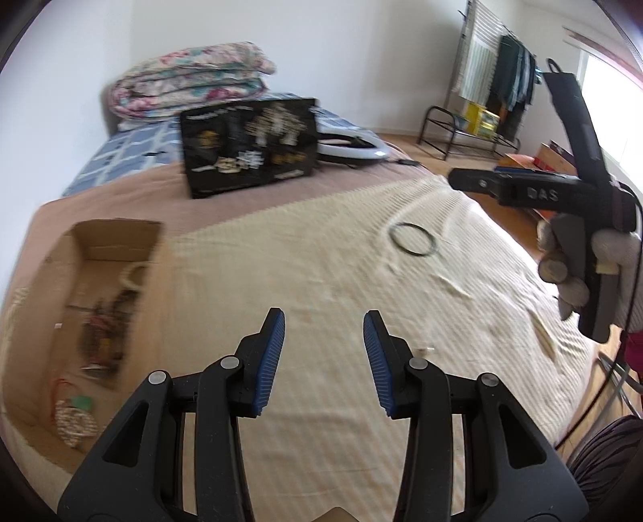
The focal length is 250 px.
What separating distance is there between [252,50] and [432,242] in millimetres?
1045

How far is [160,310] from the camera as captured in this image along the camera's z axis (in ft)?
0.656

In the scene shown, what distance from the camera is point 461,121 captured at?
1620 mm

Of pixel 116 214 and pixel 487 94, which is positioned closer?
pixel 116 214

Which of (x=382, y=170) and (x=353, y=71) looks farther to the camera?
(x=353, y=71)

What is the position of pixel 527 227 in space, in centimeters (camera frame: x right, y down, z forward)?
(131.3, -16.2, 118.2)

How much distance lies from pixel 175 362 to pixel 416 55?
234.5 centimetres

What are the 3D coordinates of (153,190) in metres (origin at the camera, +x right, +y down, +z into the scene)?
(-0.316, -0.117, 0.375)

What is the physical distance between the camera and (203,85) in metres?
0.796

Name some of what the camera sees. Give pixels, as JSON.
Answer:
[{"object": "open cardboard box", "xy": [70, 257]}]

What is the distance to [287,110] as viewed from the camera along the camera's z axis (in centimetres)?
35.5

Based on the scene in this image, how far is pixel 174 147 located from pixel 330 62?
1.371 metres

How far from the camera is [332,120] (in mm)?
880

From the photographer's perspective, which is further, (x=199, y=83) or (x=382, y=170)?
(x=199, y=83)

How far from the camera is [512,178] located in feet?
0.352

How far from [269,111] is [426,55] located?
2.098 m

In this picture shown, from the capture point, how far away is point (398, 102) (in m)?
1.763

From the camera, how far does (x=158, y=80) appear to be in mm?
662
